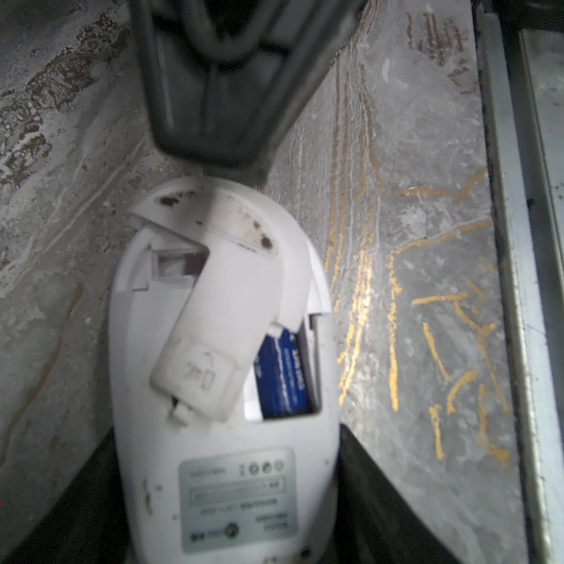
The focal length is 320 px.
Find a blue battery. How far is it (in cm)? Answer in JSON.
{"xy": [278, 361], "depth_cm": 7.8}
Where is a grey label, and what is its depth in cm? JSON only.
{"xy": [238, 490], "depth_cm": 7.3}
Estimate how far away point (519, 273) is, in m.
0.12
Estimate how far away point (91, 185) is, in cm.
13.1
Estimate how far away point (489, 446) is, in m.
0.10
